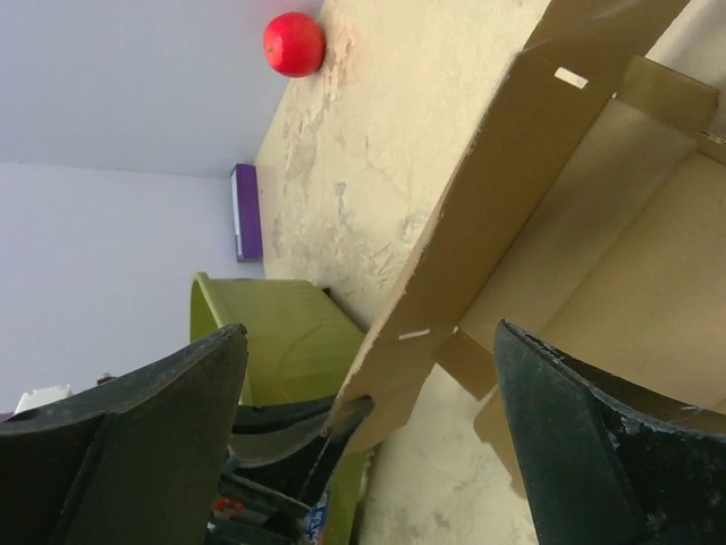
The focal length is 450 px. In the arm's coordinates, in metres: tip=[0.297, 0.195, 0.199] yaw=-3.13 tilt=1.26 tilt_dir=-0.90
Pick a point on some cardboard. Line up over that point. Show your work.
Cardboard: pixel (575, 227)
Spot straight below the gripper: (665, 310)
Gap right in the picture ≈ -0.046 m
Gap up in the picture ≈ 0.047 m
Picture right, in the arm's axes = (cos(yaw), sin(yaw)) = (cos(-3.13), sin(-3.13)) = (-1.000, -0.012)
Picture up, in the arm's axes = (-sin(yaw), cos(yaw)) = (0.012, -1.000)
Move = gap right × picture right + gap up × picture up = -0.046 × (-1.000, -0.012) + 0.047 × (0.012, -1.000) = (0.047, -0.046) m
New position = tip + move = (0.297, 0.195) + (0.047, -0.046) = (0.344, 0.149) m
Length of the move = √(0.047² + (-0.046)²) = 0.066 m
Lined up before the move (within 0.02 m)? 0.066 ≥ 0.02, so no
